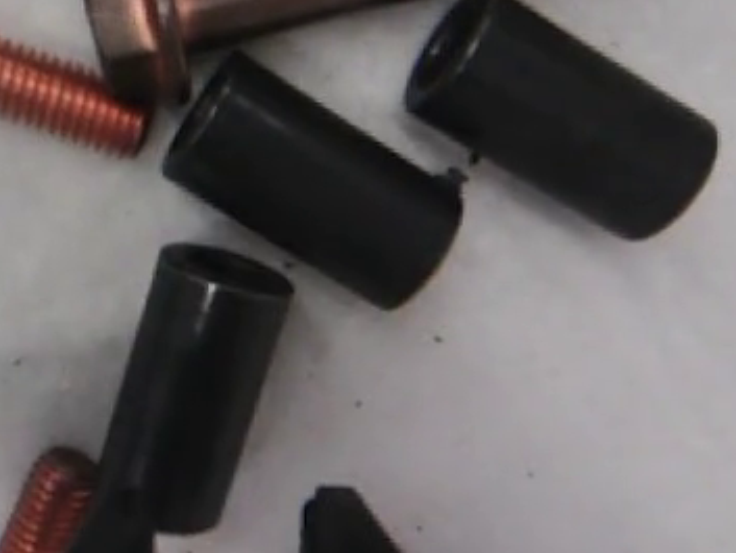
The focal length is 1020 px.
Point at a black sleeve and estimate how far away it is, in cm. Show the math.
Position in the image: (197, 387)
Edges: (125, 368), (252, 410)
Span in pixels = √((252 - 125)² + (410 - 368)²) = 134 px
Real span ≈ 1.6 cm
Distance = focal length · real span / span in pixels = 1020 · 1.6 / 134 = 12.2 cm
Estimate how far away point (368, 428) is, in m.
0.15
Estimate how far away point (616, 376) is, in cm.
14.6
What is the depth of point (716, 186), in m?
0.14
